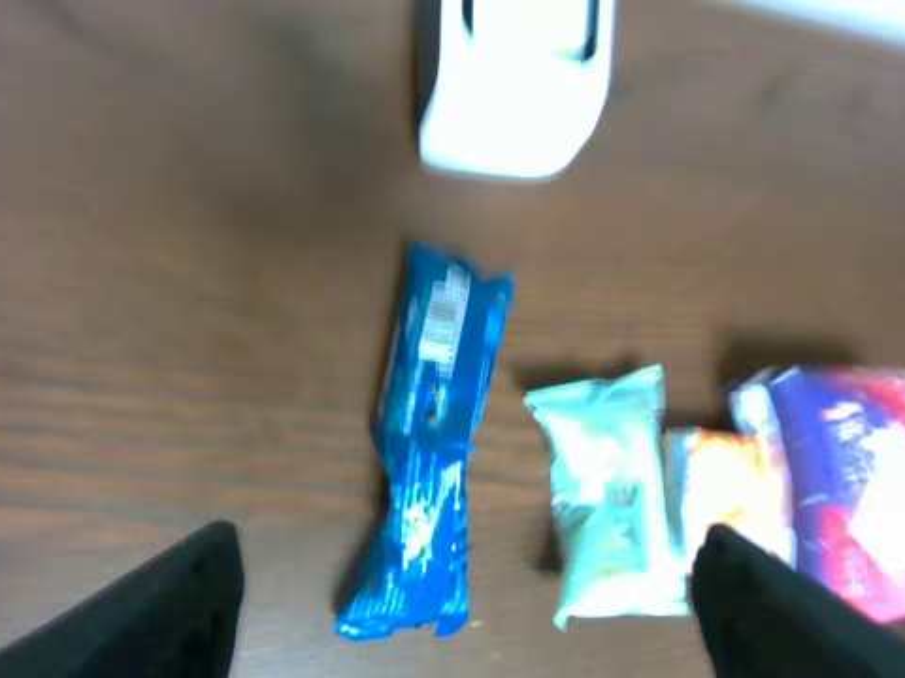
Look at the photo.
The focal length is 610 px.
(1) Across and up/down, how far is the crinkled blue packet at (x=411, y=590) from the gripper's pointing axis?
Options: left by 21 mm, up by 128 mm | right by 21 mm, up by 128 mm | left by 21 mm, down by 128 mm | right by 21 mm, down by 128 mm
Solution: left by 21 mm, down by 128 mm
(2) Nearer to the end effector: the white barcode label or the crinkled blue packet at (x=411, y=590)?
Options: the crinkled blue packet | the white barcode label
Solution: the crinkled blue packet
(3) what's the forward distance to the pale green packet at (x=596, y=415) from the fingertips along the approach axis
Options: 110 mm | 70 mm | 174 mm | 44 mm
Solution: 174 mm
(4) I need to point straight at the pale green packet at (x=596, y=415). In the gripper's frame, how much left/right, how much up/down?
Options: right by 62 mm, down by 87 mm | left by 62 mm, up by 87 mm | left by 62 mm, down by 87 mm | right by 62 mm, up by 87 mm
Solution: right by 62 mm, down by 87 mm
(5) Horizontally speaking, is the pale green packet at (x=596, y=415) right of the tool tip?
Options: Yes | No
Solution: Yes
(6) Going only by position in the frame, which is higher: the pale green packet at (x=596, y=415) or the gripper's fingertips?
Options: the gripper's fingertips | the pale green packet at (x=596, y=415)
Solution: the pale green packet at (x=596, y=415)
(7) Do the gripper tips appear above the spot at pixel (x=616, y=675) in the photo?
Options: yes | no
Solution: yes
